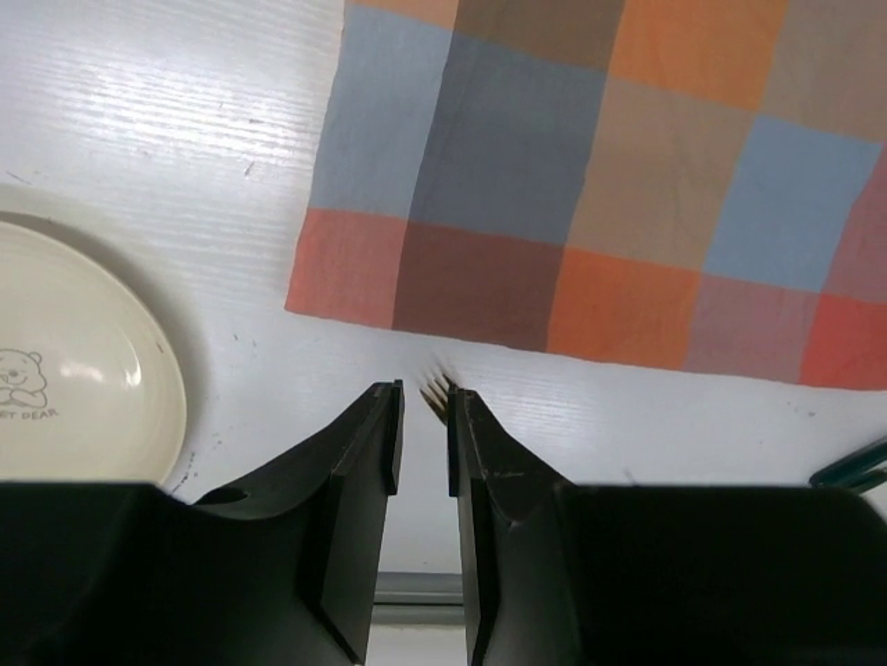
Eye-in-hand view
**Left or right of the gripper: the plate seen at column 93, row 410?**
From what I can see, left.

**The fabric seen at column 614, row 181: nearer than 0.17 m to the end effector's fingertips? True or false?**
false

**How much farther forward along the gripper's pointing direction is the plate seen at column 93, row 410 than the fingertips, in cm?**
Estimated 9.0 cm.

